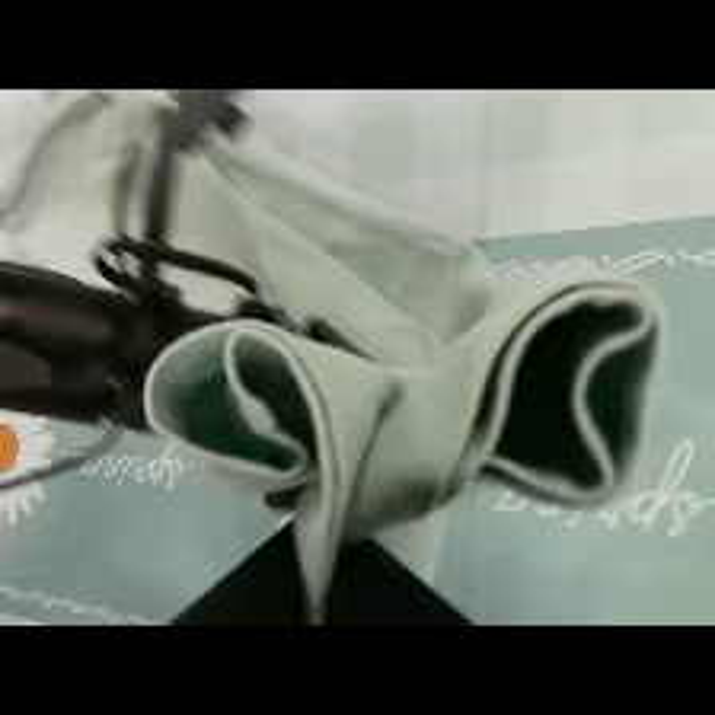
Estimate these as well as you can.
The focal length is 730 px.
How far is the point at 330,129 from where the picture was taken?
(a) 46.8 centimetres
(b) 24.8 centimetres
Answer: a
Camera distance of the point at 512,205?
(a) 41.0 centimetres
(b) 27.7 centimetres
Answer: a
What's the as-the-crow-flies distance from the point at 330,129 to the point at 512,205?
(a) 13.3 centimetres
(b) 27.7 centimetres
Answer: a
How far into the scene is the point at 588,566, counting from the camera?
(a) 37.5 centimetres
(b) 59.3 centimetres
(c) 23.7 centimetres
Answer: a
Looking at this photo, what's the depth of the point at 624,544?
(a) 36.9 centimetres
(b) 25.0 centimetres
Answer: a
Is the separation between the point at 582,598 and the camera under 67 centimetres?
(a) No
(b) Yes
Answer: b
